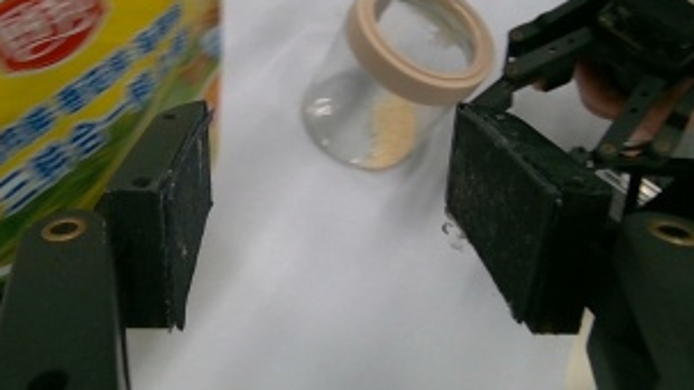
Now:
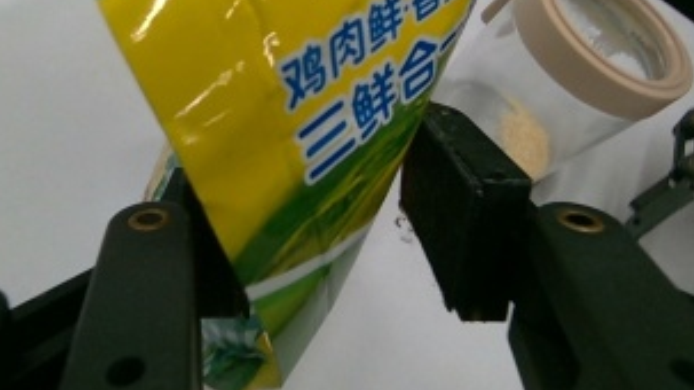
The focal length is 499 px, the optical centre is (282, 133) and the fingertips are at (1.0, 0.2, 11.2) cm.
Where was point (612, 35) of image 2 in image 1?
[445, 30]
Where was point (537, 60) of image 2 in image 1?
[368, 70]
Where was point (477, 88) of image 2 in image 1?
[357, 81]
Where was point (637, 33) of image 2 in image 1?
[459, 28]
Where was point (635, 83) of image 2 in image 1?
[441, 80]
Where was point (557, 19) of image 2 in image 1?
[373, 37]
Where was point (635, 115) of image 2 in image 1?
[451, 103]
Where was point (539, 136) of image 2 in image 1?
[407, 119]
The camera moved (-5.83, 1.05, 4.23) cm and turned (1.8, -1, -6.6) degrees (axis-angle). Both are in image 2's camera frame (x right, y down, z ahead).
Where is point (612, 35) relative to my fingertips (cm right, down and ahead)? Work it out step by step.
Same point in image 1: (445, 30)
Lens distortion: small
Corrected for the turn = (445, 30) rotated by (-1.8, 1, 6.6) degrees = (464, 66)
Shift in x = 464 − 612 = -148 px
Pixels from centre = 464 − 282 = 182 px
Depth = (focal length × move right − pixels from centre × move ahead) ÷ shift = (499 × (-5.83) − 182 × 4.23) ÷ (-148) = (-2909.17 − 769.86) ÷ (-148) = -3679.03 ÷ (-148) = 24.9 cm
Right of the camera ≈ 16.7 cm
Down from the camera ≈ -4.9 cm
From the fingertips = (right, down, depth) − fingertips = (16.7, -4.9, 24.9) − (1.0, 0.2, 11.2) = (15.7, -5.1, 13.7) cm
If I closed now, would that point be between the fingertips? no
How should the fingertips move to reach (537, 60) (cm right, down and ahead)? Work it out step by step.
Same point in image 1: (368, 70)
Lens distortion: small
Corrected for the turn = (368, 70) rotated by (-1.8, 1, 6.6) degrees = (382, 96)
Shift in x = 382 − 537 = -155 px
Pixels from centre = 382 − 282 = 100 px
Depth = (focal length × move right − pixels from centre × move ahead) ÷ shift = (499 × (-5.83) − 100 × 4.23) ÷ (-155) = (-2909.17 − 423) ÷ (-155) = -3332.17 ÷ (-155) = 21.5 cm
Right of the camera = (x − centre x) × depth ÷ focal length = (537 − 282) × 21.5 ÷ 499 = 11.0 cm
Down from the camera = (y − centre y) × depth ÷ focal length = (60 − 133) × 21.5 ÷ 499 = -3.1 cm
From the fingertips = (right, down, depth) − fingertips = (11.0, -3.1, 21.5) − (1.0, 0.2, 11.2) = (10.0, -3.3, 10.3) cm
If I closed now, would that point be between the fingertips? no
